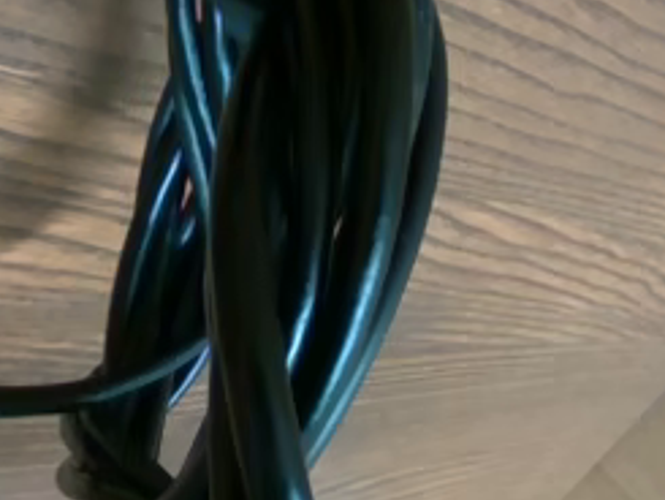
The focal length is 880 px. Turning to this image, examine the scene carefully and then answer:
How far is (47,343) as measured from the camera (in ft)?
0.750

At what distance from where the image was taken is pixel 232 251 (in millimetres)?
85

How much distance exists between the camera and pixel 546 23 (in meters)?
0.281

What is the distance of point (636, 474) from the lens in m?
0.807

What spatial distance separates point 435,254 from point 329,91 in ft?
0.818

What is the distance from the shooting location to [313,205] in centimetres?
8.9

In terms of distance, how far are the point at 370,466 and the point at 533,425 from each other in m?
0.186

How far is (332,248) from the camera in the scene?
3.55 inches

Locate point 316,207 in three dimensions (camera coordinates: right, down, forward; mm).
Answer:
(-2, -4, 89)

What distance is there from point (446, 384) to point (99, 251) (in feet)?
0.830

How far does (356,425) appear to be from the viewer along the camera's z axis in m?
0.398

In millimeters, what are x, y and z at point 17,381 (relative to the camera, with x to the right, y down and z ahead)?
(-84, 35, 230)

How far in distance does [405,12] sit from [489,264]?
0.294 m

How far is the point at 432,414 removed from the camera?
1.488 feet

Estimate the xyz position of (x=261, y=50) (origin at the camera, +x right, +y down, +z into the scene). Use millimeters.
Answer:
(-7, -21, 93)

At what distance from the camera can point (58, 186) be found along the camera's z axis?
19.7 centimetres
